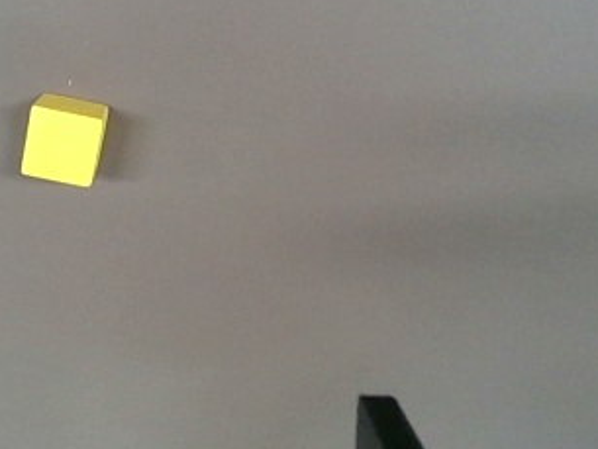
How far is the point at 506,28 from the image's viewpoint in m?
0.564

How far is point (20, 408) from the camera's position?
61.6 cm

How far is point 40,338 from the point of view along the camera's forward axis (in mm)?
596

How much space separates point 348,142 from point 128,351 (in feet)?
0.792

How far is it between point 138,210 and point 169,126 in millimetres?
70

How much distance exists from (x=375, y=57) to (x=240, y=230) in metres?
0.165

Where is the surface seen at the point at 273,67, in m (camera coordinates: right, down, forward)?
(-0.019, -0.115, 0.549)

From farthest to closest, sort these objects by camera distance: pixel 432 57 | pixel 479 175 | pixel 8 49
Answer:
pixel 479 175, pixel 432 57, pixel 8 49

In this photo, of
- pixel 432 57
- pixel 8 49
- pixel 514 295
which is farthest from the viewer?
pixel 514 295

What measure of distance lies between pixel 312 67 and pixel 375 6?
0.204 feet

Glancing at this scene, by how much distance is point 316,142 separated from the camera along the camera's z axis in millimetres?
573

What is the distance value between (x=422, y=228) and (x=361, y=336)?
0.101 meters

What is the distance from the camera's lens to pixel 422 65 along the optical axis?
0.565 metres

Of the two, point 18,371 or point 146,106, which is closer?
point 146,106

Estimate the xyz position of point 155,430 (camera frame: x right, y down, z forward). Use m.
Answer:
(-0.120, 0.170, 0.640)

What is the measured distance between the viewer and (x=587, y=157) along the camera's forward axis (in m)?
0.609

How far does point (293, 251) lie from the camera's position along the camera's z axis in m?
0.601

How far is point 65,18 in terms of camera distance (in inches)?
20.22

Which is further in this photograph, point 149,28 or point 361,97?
point 361,97

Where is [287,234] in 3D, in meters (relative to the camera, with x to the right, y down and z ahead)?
(-0.011, 0.007, 0.596)

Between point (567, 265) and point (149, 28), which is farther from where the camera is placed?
point (567, 265)

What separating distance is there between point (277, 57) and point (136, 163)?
13.1cm

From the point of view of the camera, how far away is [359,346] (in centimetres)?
63.8
